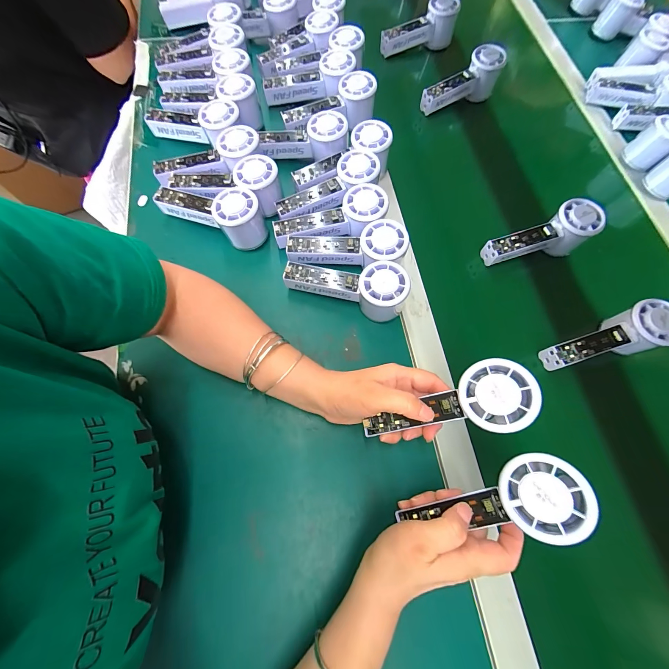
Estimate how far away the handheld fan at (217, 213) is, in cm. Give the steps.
Edges: (161, 188), (267, 239)
Real size: about 15.5 cm
Apparent size = sqrt((267 - 161)^2 + (239 - 188)^2) = 118 px
Focal length: about 300 px
Distance = focal length * real size / apparent size = 300 * 15.5 / 118 = 39.4 cm
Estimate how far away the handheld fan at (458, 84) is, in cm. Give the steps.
Edges: (424, 115), (505, 51)
Real size: about 17.8 cm
Apparent size = sqrt((505 - 424)^2 + (115 - 51)^2) = 103 px
Distance = focal length * real size / apparent size = 300 * 17.8 / 103 = 51.8 cm
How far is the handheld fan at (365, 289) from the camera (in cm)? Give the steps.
Edges: (285, 285), (411, 285)
Real size: about 15.5 cm
Apparent size = 411 - 285 = 126 px
Distance = focal length * real size / apparent size = 300 * 15.5 / 126 = 36.9 cm
